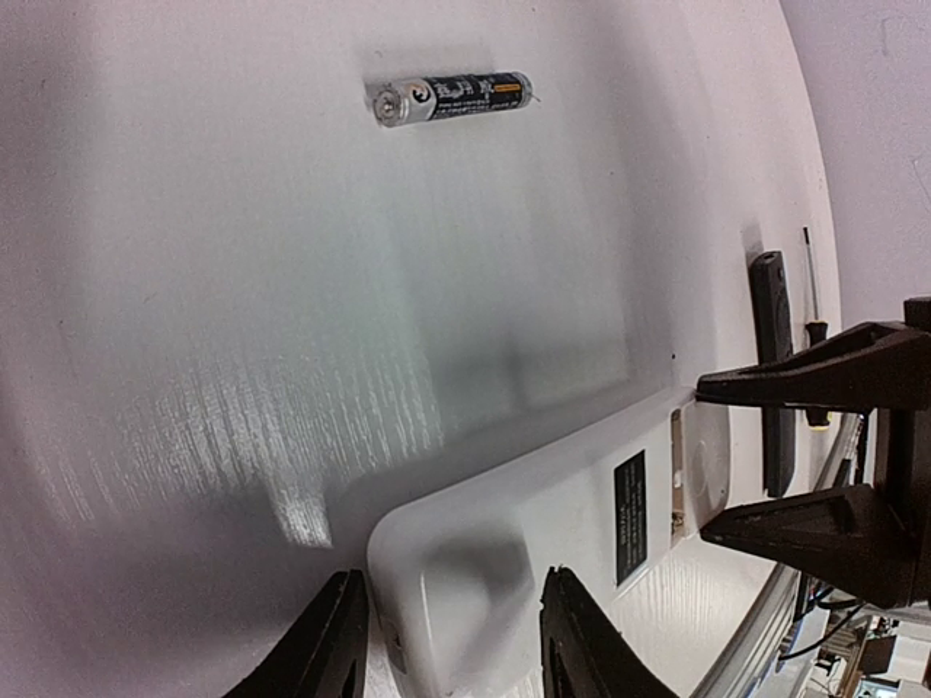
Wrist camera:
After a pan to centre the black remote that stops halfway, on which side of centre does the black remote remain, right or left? Right
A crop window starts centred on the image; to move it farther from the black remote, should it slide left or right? Left
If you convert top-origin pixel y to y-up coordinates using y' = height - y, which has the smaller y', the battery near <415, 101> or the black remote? The black remote
